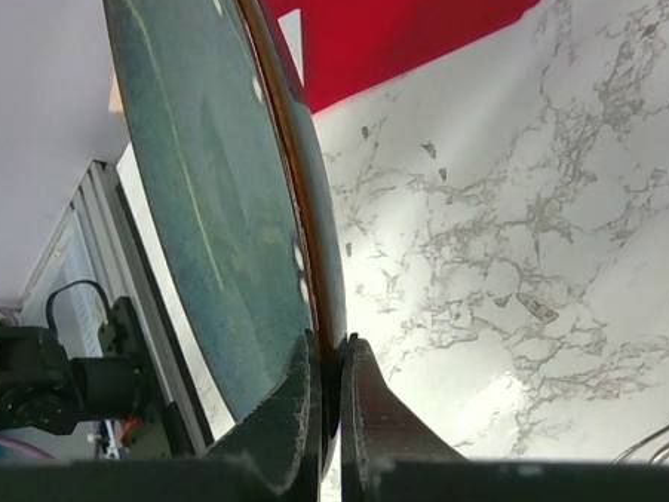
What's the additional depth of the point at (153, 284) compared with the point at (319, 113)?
0.159 metres.
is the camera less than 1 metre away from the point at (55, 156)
Yes.
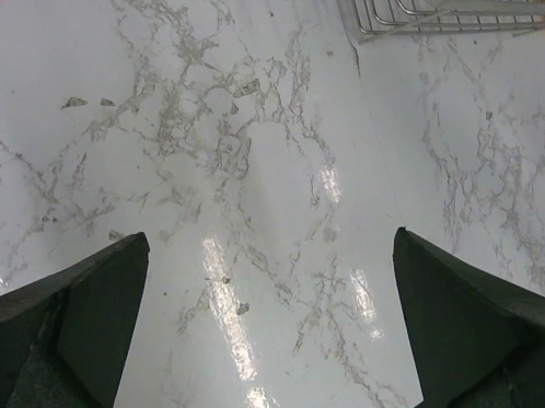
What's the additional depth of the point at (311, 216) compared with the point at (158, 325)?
0.060 metres.
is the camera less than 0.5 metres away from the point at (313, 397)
Yes.
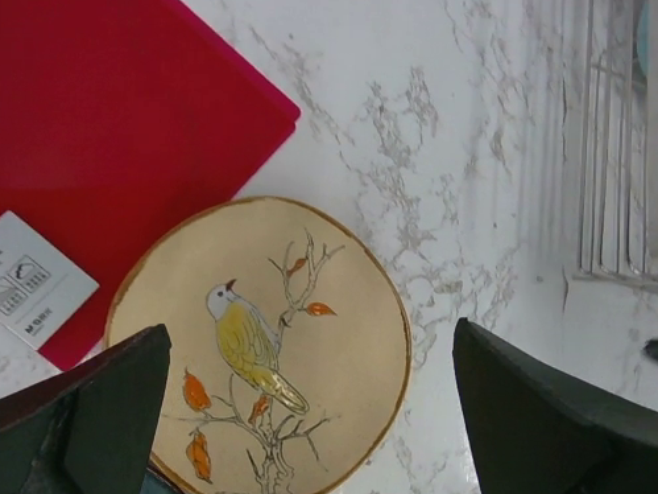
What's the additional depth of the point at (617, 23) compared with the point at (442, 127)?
0.095 metres.
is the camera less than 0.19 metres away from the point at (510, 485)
Yes.
